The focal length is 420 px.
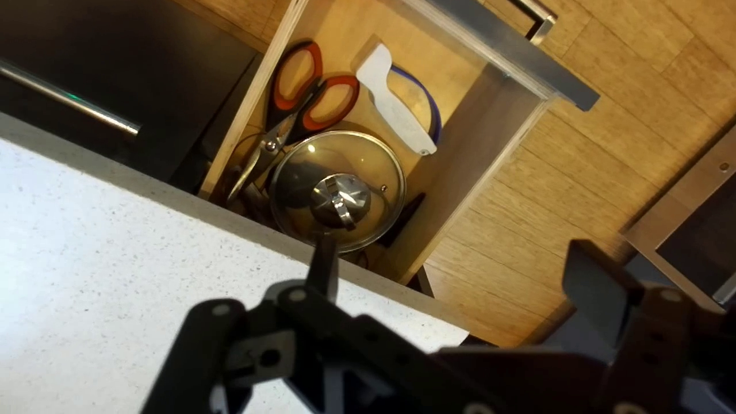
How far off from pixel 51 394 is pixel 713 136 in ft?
6.234

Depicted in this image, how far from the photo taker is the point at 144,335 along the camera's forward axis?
43.7 centimetres

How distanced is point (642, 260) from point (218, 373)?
74.91 inches

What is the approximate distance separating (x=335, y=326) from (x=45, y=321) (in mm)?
452

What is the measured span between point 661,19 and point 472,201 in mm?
1214

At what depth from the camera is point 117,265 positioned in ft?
1.280

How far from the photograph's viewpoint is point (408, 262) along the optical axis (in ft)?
1.719

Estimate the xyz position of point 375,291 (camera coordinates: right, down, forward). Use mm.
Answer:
(6, 87, 444)

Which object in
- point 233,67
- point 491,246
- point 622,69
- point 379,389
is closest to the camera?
point 379,389

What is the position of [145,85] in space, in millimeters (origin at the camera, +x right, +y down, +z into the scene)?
(-306, -168, 576)

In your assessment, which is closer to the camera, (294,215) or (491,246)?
(294,215)

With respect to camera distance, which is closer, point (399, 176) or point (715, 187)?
point (399, 176)

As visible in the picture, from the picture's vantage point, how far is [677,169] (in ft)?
5.001

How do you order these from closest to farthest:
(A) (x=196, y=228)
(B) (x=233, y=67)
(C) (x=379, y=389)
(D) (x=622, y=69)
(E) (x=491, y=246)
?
1. (C) (x=379, y=389)
2. (A) (x=196, y=228)
3. (B) (x=233, y=67)
4. (D) (x=622, y=69)
5. (E) (x=491, y=246)

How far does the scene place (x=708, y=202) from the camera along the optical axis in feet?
4.754

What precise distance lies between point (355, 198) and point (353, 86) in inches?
5.32

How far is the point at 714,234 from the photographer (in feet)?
4.596

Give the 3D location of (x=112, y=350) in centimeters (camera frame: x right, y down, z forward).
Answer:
(-26.9, 14.9, 44.3)

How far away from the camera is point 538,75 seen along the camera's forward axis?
0.386 metres

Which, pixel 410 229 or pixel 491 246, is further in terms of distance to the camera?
pixel 491 246

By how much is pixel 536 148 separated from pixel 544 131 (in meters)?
0.060

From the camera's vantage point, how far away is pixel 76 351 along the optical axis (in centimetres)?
43.7

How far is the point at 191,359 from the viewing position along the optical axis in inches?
3.54
